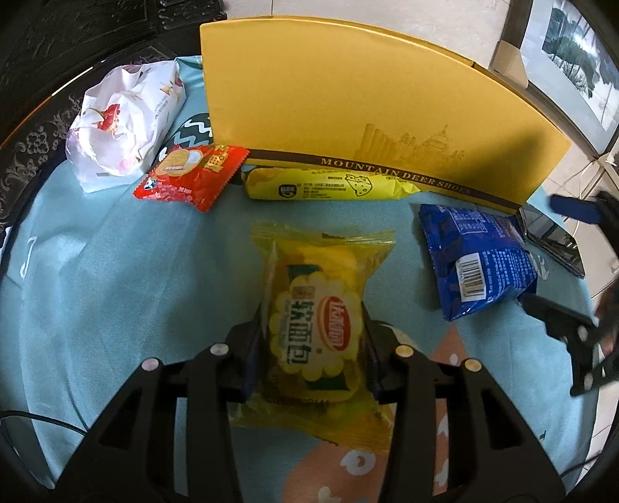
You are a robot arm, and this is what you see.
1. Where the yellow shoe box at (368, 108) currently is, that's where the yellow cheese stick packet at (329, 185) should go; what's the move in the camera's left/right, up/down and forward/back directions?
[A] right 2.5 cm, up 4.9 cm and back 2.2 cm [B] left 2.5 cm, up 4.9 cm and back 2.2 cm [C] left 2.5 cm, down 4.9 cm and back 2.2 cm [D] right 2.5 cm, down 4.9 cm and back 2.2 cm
A
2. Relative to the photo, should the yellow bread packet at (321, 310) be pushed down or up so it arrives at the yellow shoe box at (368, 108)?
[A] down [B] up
B
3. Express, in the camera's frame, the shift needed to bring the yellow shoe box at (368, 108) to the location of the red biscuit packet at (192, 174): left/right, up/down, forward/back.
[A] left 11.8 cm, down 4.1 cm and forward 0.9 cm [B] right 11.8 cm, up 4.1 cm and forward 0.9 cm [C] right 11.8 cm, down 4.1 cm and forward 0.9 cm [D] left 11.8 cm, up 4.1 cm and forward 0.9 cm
A
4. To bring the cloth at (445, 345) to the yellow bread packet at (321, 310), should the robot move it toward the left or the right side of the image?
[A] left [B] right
A
